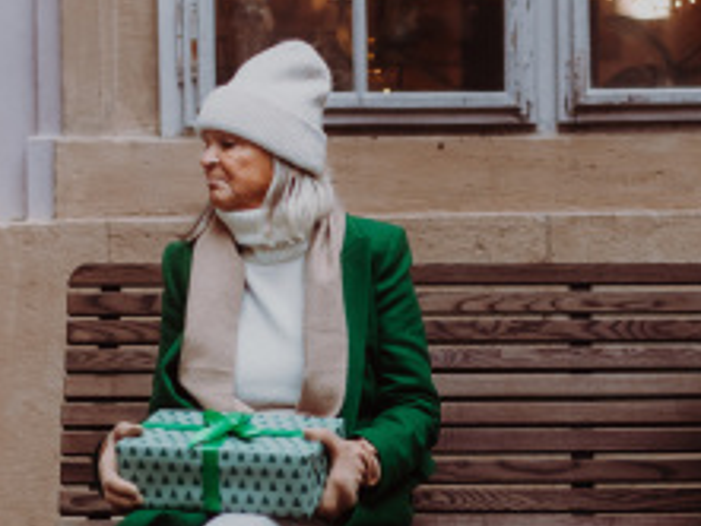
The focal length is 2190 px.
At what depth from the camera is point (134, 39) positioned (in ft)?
19.6

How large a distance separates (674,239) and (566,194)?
0.32 meters

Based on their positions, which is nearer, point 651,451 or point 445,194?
point 651,451

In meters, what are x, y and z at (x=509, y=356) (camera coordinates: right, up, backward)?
(0.36, -0.22, -5.02)

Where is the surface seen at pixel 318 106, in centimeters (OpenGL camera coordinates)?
(-7, 33, -465)

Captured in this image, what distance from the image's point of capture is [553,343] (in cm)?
504

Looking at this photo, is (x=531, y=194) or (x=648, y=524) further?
(x=531, y=194)

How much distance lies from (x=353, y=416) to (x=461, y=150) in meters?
1.47

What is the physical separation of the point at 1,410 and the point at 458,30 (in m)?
1.58

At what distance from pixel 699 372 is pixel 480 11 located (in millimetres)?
1405

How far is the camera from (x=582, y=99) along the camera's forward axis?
5844mm

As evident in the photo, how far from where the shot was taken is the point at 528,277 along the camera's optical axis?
5136mm

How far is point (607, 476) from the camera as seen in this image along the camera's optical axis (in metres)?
4.89

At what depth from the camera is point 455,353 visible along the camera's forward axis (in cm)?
504

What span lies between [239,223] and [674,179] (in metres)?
1.66

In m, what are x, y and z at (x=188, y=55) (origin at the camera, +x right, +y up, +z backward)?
(-0.43, 0.56, -5.93)

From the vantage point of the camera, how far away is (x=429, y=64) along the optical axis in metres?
5.95

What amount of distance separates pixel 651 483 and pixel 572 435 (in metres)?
0.21

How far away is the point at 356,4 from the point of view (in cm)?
596

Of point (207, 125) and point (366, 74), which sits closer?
point (207, 125)

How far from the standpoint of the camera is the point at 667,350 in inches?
197
